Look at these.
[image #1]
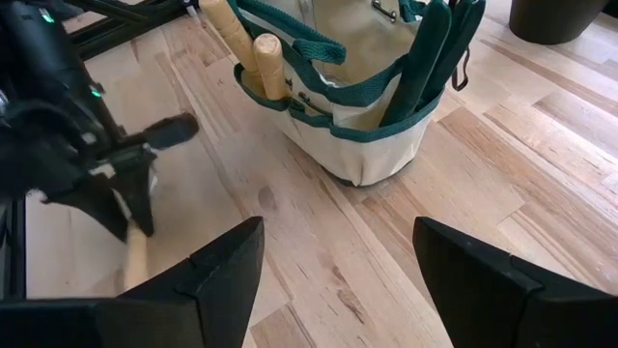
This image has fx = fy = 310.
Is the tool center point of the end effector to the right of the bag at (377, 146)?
no
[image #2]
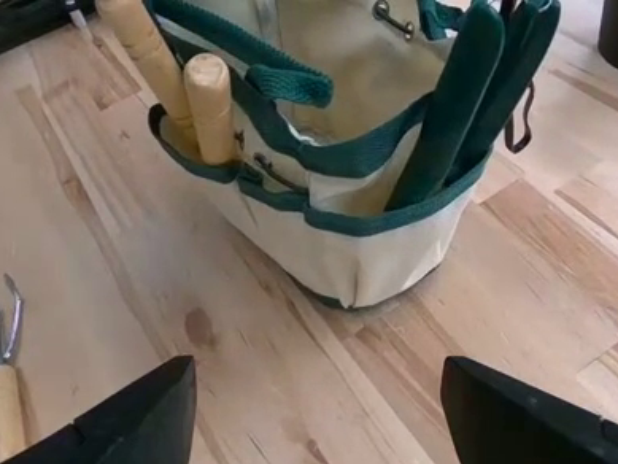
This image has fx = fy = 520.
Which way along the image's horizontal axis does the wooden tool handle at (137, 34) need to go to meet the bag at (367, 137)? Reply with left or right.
right
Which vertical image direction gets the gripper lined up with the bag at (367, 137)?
up
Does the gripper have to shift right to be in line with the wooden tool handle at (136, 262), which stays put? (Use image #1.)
no
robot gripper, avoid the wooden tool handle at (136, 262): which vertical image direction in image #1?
up
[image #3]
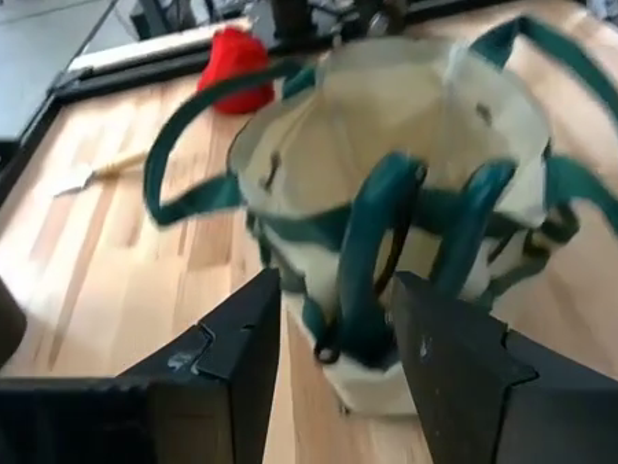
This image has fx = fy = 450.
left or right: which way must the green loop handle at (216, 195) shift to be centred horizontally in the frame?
right
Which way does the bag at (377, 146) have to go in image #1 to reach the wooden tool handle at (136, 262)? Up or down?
down
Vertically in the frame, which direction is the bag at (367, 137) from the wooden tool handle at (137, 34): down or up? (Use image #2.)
down
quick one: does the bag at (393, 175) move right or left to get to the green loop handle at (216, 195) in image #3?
left
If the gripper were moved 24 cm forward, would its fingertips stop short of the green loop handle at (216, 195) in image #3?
no
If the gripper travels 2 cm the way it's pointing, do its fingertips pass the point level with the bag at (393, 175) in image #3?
no
